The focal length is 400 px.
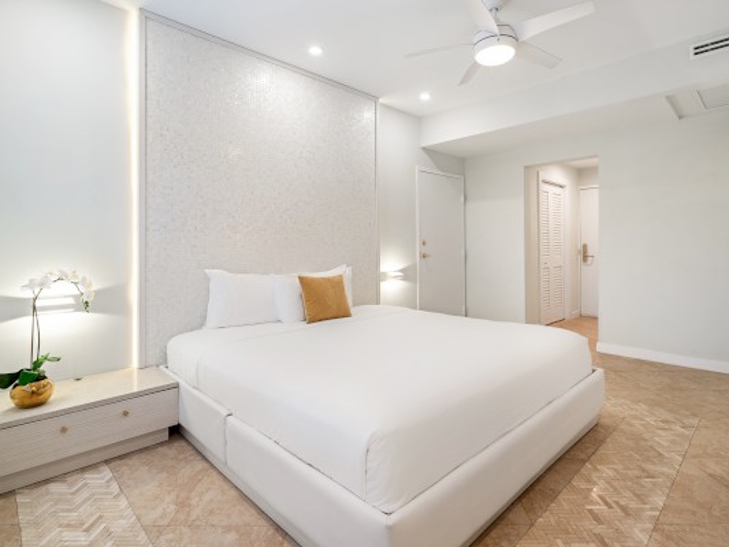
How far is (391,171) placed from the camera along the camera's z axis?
438 cm

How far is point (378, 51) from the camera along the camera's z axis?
313 centimetres

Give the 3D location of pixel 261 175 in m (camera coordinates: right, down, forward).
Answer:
(-0.82, -0.79, 3.24)

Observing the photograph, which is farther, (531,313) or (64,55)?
(531,313)

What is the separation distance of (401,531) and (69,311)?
2.33 meters

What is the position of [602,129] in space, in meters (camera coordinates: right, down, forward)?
(2.47, -1.49, 4.03)

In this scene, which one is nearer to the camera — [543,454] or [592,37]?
[543,454]

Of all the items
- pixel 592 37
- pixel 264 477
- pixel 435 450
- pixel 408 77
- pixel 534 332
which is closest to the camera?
pixel 435 450

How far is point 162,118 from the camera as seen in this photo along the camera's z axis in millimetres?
2722

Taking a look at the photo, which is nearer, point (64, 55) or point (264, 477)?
point (264, 477)

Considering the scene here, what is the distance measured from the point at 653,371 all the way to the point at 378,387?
330cm

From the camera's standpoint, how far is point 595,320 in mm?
6076

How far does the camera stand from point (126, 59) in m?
2.63

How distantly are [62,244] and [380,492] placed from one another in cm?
235

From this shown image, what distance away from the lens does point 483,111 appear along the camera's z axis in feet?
13.5

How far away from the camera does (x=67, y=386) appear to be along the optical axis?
7.61 feet

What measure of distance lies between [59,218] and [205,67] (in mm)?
1434

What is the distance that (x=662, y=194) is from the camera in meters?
3.78

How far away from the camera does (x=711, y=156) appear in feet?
11.5

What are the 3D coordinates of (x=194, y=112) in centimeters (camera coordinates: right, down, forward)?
(-121, -115, 288)

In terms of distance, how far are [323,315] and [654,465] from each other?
85.1 inches

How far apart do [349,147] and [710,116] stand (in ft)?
10.8

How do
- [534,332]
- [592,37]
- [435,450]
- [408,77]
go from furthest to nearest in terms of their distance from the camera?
1. [408,77]
2. [592,37]
3. [534,332]
4. [435,450]
